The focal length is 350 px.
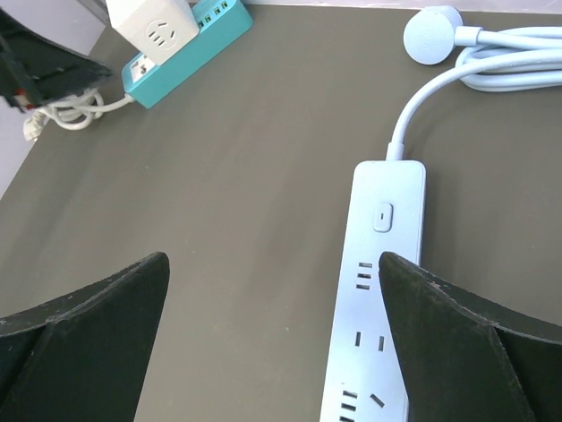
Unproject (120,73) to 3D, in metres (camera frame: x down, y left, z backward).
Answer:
(-0.183, 0.214, -0.466)

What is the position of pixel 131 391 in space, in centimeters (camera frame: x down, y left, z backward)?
(5.8, 4.8, -11.2)

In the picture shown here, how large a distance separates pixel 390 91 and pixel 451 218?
0.360ft

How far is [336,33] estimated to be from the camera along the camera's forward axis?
1.021 feet

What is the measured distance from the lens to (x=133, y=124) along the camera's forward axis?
41.0cm

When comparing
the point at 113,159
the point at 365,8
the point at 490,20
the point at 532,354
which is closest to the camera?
the point at 532,354

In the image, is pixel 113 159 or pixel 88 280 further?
pixel 113 159

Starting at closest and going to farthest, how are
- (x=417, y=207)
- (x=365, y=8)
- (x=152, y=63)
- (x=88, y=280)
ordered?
(x=417, y=207) < (x=365, y=8) < (x=88, y=280) < (x=152, y=63)

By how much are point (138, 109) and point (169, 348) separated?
0.279 meters

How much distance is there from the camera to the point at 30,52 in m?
0.318

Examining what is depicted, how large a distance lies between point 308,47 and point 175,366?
297 mm

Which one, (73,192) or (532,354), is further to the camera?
(73,192)

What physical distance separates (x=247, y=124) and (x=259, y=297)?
0.158m

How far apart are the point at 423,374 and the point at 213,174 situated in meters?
0.256

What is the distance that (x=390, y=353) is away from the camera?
182mm

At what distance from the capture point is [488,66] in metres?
0.202

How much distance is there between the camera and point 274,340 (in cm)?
24.3

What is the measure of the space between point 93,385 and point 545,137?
25.4cm

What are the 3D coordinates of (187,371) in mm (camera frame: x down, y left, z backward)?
(123, 72, -267)

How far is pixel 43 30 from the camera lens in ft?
1.718

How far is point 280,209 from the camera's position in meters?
0.277

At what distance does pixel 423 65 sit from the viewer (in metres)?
0.260

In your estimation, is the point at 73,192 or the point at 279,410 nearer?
the point at 279,410
